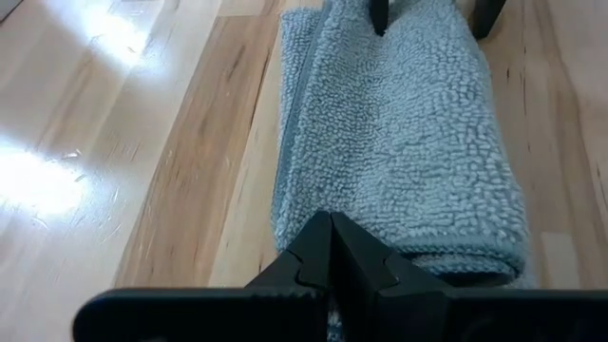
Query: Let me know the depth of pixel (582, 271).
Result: Roughly 10.3 centimetres from the viewpoint.
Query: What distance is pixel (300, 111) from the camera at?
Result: 12.3 centimetres from the camera.
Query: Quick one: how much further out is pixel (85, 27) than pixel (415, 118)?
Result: Roughly 8.9 centimetres.
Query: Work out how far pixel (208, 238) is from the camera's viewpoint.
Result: Estimated at 12.9 centimetres.
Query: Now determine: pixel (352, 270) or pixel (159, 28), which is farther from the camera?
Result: Pixel (159, 28), it's more distant.
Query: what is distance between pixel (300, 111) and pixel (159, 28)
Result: roughly 13.5 centimetres
